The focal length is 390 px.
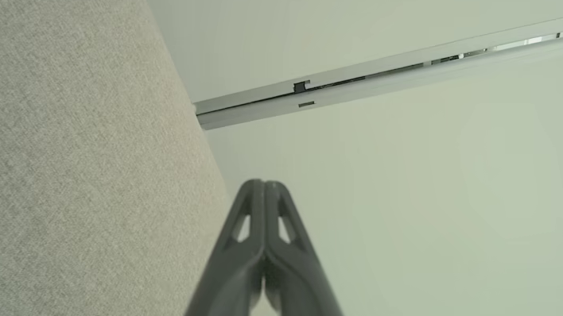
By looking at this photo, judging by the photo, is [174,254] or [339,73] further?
[339,73]

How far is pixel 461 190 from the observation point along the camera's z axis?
0.970 meters

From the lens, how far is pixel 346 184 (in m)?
0.968

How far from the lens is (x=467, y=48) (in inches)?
31.04

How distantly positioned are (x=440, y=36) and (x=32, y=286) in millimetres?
793

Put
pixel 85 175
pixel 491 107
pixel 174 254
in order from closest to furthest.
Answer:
pixel 85 175 → pixel 174 254 → pixel 491 107

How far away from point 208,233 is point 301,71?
48.8 centimetres

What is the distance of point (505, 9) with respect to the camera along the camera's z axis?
0.751m

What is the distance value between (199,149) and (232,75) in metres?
0.399

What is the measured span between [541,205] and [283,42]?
2.457 ft

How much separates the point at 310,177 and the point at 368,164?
0.140m

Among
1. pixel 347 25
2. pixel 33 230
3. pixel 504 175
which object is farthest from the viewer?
pixel 504 175

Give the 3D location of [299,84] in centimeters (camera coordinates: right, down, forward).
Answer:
(3.8, -15.8, 84.2)

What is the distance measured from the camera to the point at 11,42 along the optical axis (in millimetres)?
200

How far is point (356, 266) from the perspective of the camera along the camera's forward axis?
1109 mm

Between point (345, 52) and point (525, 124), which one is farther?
point (525, 124)

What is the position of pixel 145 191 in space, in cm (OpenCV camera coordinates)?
(-11.1, 2.8, 31.0)

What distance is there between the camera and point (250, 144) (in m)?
0.914

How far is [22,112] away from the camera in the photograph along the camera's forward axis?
0.199m

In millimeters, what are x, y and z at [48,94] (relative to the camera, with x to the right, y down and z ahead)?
(-138, -38, 220)

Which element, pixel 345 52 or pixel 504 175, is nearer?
pixel 345 52

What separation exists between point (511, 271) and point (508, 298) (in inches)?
4.67

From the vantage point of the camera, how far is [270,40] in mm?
783
